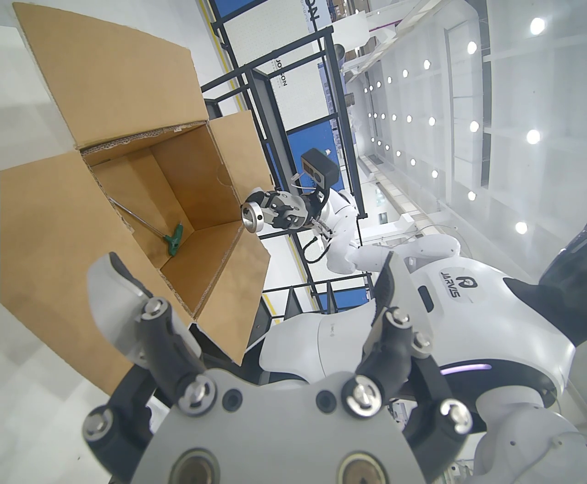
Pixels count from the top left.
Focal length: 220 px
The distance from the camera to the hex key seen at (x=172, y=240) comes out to 0.48 metres.
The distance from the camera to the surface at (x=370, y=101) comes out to 5.46 metres.
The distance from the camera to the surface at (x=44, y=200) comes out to 0.15 metres.
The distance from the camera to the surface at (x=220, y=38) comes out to 2.45 metres.
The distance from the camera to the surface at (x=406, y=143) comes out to 5.43 metres.
